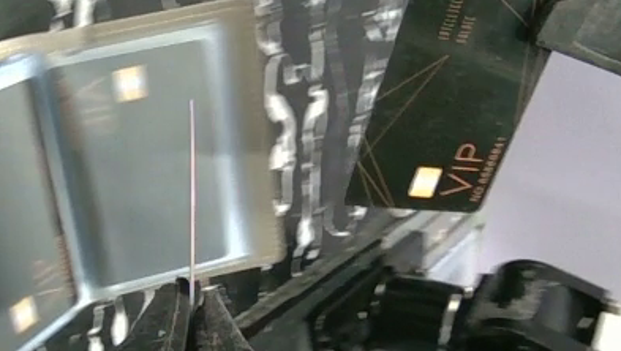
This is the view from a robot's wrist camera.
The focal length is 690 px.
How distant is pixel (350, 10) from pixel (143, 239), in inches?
Around 9.4 in, point to point.
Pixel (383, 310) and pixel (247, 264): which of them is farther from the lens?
Pixel (383, 310) sits farther back.
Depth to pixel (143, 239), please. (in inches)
Roughly 9.9 in from the viewpoint.
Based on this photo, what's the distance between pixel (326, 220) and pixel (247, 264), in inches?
That's roughly 7.1 in.
